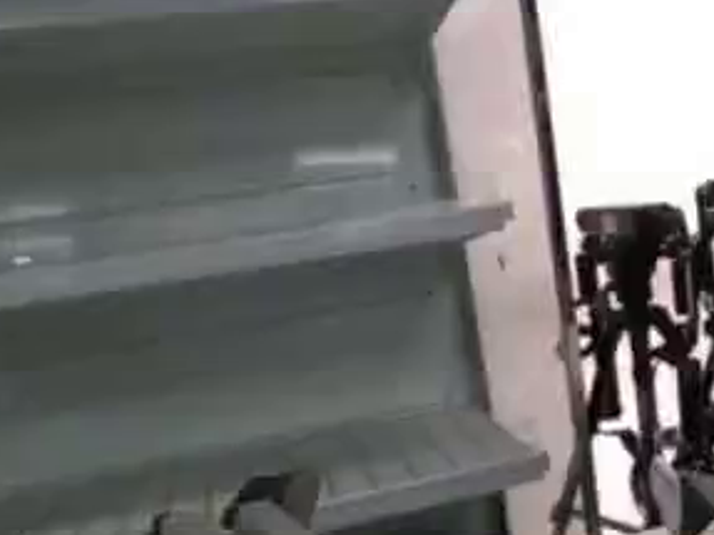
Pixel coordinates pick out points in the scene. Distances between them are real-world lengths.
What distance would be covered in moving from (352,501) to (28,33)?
0.737 metres

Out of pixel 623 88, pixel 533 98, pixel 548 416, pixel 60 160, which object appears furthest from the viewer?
pixel 623 88

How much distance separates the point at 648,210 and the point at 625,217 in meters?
0.048

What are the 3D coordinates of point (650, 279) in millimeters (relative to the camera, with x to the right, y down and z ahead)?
(487, 21, 1316)

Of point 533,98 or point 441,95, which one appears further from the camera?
point 441,95

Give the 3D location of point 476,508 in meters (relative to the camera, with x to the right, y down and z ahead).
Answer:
(0.220, 0.439, 1.470)

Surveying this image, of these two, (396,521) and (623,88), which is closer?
(396,521)

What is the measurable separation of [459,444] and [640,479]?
1.146 feet

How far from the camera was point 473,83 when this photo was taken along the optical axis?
4.234 ft

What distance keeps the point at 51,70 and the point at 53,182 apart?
0.621 ft

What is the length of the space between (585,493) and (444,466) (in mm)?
214

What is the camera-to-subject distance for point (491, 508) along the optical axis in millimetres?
1474

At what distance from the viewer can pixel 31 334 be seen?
1394 millimetres

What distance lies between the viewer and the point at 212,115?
146.8 cm

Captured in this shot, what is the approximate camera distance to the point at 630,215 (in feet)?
4.155

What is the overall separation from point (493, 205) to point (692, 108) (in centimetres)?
93.7

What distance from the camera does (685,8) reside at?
181.9 cm

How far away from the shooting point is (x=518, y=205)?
3.761 ft

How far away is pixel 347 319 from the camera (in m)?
1.471

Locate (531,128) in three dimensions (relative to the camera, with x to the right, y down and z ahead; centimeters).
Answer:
(23.0, -18.2, 106.0)

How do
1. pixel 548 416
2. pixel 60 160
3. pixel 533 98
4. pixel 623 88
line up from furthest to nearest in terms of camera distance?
pixel 623 88
pixel 60 160
pixel 548 416
pixel 533 98

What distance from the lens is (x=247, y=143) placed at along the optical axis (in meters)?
1.478

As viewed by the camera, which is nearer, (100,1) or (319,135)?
(100,1)
